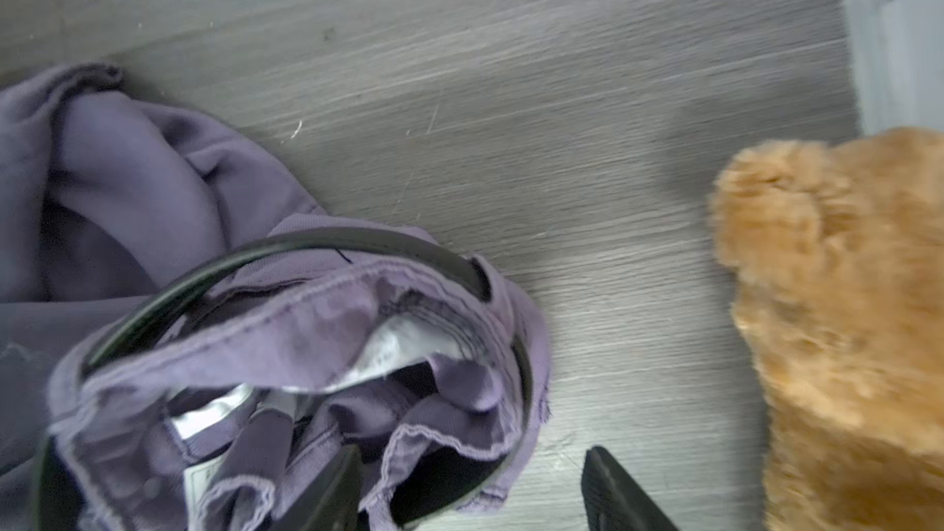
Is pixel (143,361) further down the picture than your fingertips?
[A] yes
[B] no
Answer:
B
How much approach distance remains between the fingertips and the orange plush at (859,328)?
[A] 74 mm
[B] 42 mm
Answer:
B
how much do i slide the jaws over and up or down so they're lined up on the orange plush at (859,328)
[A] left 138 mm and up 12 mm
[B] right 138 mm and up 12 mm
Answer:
B
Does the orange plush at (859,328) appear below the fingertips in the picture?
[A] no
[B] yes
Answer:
A
